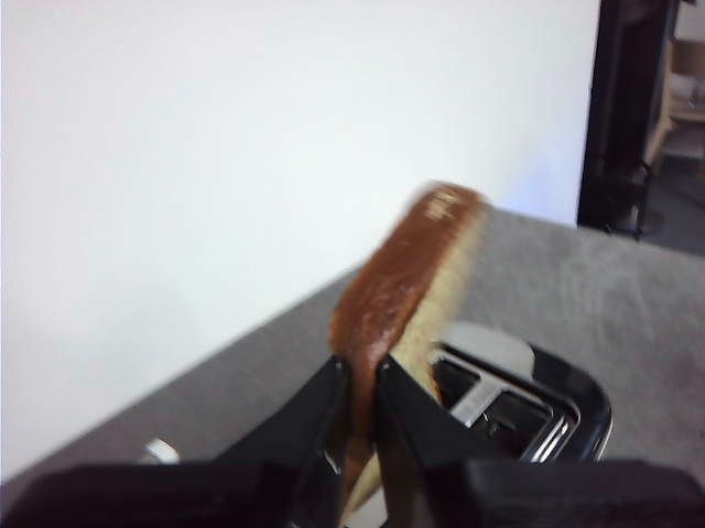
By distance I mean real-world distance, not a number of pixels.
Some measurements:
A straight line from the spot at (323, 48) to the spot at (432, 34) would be 24.9 cm long.
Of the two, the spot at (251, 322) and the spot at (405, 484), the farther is the spot at (251, 322).
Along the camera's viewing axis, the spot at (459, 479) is 6.1 cm out.
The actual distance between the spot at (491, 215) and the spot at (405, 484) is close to 96.5 cm.
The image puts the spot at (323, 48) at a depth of 69.6 cm.
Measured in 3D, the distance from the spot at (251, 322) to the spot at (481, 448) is 69.3 cm.
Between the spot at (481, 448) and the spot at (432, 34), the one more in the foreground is the spot at (481, 448).
